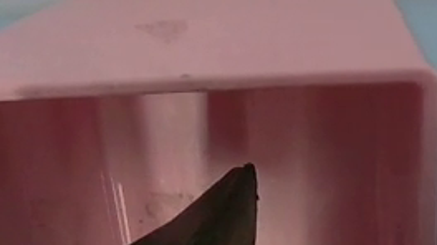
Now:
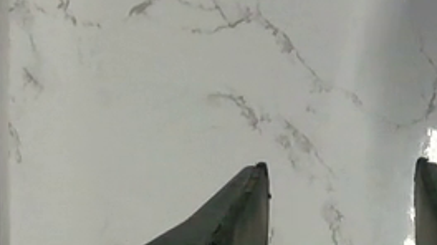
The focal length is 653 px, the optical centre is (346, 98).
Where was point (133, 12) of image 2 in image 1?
out of view
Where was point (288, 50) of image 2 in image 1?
out of view
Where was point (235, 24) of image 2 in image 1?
out of view
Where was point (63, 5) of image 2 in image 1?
out of view
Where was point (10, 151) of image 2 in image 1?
out of view
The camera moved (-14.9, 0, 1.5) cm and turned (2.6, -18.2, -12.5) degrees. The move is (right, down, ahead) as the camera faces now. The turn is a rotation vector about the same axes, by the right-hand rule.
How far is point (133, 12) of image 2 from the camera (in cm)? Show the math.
Same point in image 1: out of view, so can't triangulate
Depth by eye ≈ 21.8 cm
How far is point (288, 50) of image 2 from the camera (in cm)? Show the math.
Same point in image 1: out of view, so can't triangulate
Depth by eye ≈ 20.4 cm
